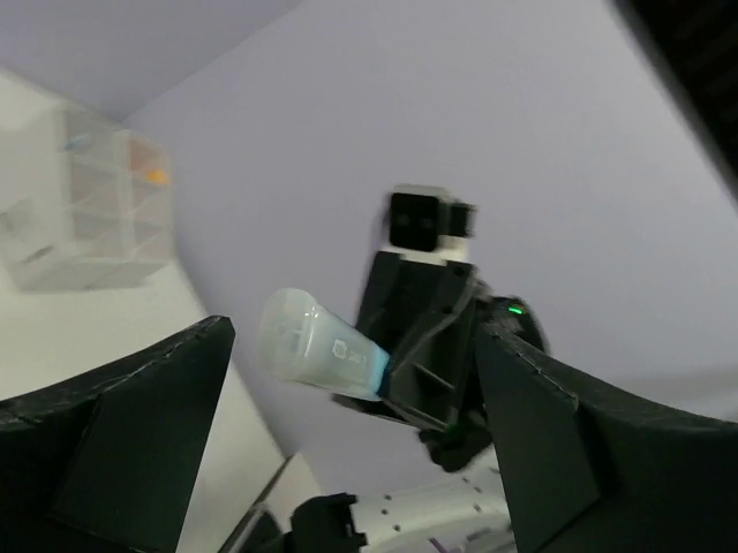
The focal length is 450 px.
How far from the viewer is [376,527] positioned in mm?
498

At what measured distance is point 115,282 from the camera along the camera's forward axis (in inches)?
22.75

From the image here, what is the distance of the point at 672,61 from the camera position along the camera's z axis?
8.895 feet

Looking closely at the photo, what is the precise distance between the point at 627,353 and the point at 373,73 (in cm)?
65.2

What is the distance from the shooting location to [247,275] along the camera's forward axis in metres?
0.828

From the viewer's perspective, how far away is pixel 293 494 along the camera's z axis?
724mm

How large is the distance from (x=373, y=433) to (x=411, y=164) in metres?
0.485

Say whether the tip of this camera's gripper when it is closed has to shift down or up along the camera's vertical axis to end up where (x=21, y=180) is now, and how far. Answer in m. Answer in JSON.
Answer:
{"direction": "up", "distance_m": 0.117}

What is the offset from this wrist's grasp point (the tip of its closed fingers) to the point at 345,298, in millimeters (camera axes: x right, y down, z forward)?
(-36, 16, 662)

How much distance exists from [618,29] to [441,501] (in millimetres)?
790

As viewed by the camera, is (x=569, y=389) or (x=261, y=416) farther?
(x=261, y=416)

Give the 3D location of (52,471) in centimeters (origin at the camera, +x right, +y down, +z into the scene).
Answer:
(-4.9, 2.9, 6.9)

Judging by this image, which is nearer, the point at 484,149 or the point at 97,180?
the point at 97,180

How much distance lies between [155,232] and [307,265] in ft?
0.899

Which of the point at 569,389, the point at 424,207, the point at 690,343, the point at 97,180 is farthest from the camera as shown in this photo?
the point at 690,343

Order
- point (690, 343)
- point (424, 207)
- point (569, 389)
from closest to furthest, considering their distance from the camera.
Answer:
1. point (569, 389)
2. point (424, 207)
3. point (690, 343)

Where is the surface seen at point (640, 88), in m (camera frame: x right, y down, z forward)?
(0.453, -0.321, 0.746)

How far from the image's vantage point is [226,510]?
1.859 ft

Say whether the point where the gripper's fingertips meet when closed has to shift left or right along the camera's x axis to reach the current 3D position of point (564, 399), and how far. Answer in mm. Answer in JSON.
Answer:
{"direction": "right", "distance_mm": 42}

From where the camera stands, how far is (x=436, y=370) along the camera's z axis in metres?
0.251

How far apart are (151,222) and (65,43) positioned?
0.310 m

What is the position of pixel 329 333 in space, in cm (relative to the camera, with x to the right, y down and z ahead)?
(-1.2, 1.6, 13.7)

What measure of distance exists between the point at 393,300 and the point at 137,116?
0.793 m

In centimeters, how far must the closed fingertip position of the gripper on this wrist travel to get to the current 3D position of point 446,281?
13.3

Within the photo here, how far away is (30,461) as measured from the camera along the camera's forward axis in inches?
2.53

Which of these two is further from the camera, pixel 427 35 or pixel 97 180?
pixel 427 35

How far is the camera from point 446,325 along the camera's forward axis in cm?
24.4
